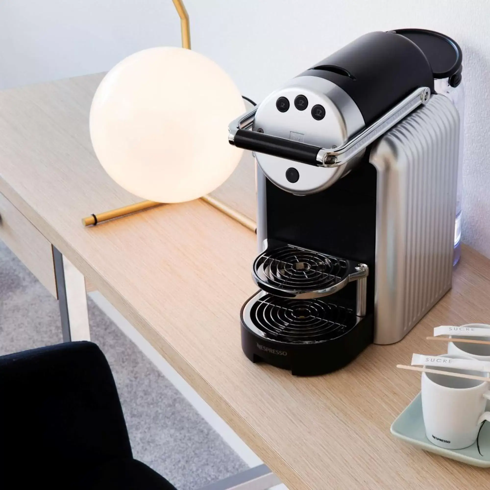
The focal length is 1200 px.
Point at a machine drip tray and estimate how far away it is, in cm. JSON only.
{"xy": [302, 333], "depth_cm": 132.5}
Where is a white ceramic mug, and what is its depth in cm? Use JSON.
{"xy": [457, 406], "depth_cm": 119.3}
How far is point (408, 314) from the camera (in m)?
1.395
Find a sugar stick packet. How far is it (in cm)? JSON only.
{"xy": [458, 363], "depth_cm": 120.3}
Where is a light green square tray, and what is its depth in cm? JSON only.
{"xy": [489, 432], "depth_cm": 125.0}
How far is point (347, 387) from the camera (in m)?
1.318
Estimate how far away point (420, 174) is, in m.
1.335
